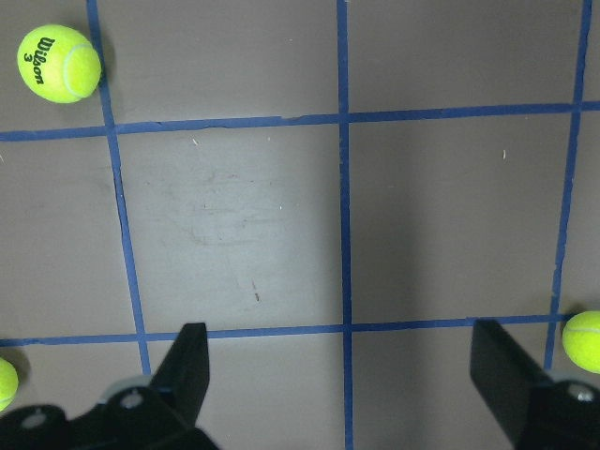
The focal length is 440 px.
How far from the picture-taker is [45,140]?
1.481 feet

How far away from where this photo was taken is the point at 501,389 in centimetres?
12.2

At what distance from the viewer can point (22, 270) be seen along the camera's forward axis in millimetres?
488

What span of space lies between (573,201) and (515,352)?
42.9 centimetres

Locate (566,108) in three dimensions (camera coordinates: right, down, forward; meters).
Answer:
(0.266, -0.118, 0.450)

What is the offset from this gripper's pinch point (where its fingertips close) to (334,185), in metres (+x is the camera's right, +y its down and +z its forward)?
(0.017, -0.079, 0.308)

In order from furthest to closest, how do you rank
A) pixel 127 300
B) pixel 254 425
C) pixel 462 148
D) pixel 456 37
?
pixel 254 425
pixel 127 300
pixel 462 148
pixel 456 37

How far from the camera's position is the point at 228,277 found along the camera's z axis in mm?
493

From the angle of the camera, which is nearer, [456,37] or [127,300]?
[456,37]

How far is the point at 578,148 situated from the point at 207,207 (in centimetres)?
39.8

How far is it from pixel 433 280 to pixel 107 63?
0.413 meters

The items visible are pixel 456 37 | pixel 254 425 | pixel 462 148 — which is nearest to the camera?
pixel 456 37

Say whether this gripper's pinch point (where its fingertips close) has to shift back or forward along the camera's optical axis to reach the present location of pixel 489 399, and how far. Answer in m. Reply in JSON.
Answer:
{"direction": "back", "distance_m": 0.029}

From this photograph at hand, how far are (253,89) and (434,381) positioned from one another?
0.397m

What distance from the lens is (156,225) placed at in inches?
18.76

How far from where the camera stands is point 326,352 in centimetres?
51.9

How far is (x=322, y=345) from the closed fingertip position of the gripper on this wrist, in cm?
37.3

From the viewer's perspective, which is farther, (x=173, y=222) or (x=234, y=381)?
(x=234, y=381)

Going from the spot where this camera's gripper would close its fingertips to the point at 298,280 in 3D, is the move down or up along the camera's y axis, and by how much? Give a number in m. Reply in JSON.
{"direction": "down", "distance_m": 0.026}

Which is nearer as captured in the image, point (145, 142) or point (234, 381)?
point (145, 142)

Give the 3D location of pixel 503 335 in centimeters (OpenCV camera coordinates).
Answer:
(5.8, 3.3, 13.0)

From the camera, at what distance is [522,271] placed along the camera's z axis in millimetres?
496

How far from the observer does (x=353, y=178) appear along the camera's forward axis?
46.6 centimetres

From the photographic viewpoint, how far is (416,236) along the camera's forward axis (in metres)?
0.484

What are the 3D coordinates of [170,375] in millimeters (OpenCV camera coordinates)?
(-35, 39, 111)

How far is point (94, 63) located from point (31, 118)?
0.341ft

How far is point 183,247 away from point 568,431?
44.1cm
